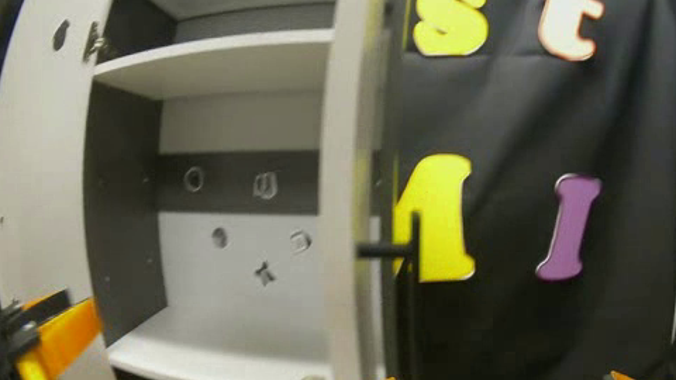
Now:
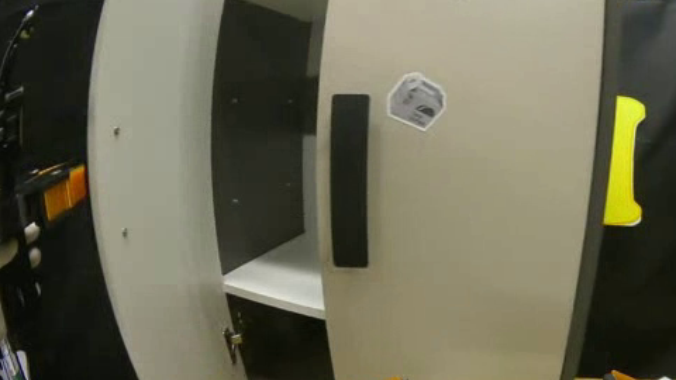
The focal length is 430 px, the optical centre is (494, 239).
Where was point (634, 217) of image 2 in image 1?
[467, 270]
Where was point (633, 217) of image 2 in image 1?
[466, 270]
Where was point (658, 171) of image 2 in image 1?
[486, 223]
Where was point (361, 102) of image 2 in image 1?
moved
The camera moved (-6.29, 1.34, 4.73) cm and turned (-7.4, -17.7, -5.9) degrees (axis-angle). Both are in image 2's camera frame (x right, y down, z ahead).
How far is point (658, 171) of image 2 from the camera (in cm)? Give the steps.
Same point in image 1: (486, 223)
Lens distortion: too large to triangulate
Depth ~ 90.3 cm
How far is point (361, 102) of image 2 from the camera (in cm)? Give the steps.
Same point in image 1: it moved, so can't triangulate
Depth ~ 31.5 cm
